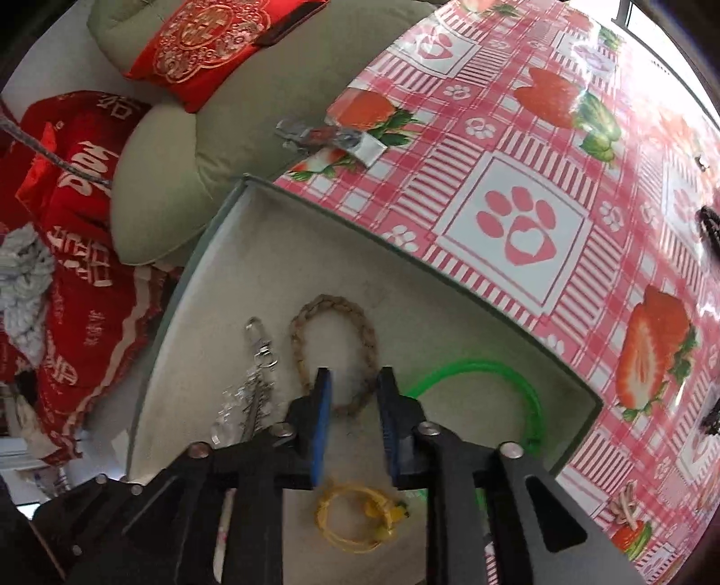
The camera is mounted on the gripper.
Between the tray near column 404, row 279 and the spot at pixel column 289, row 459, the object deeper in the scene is the tray near column 404, row 279.
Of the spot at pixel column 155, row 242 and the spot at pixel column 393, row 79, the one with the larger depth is the spot at pixel column 155, row 242.
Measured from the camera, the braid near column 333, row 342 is 14 cm away.
